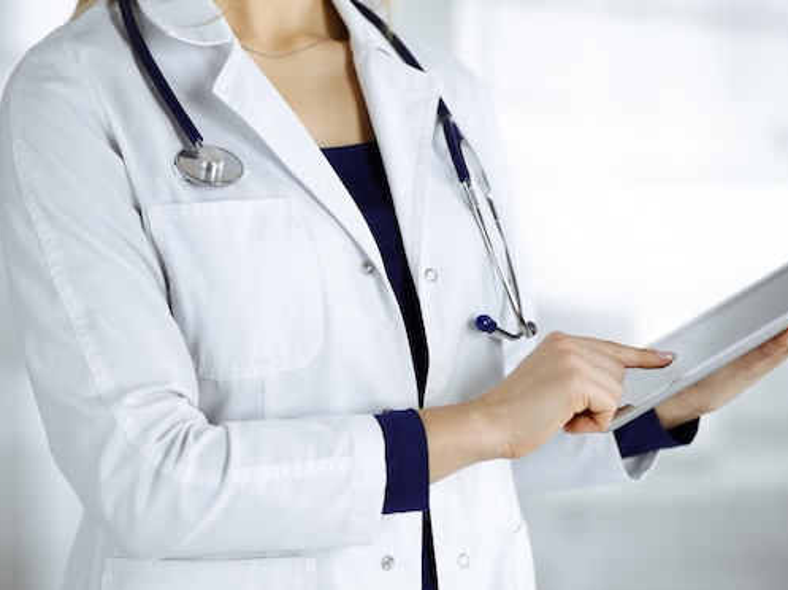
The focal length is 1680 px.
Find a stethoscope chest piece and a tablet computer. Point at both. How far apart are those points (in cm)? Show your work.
Stethoscope chest piece: pixel (208, 165), depth ≈ 115.8 cm
Tablet computer: pixel (757, 314), depth ≈ 118.7 cm
Gap across the image ≈ 39.7 cm
Depth gap = 118.7 - 115.8 = 2.9 cm
Distance = √(gap across the image² + depth gap²) = √(39.7² + 2.9²) = 39.8 cm
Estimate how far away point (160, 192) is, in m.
1.149
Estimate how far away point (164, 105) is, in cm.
118.0
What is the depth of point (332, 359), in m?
1.175
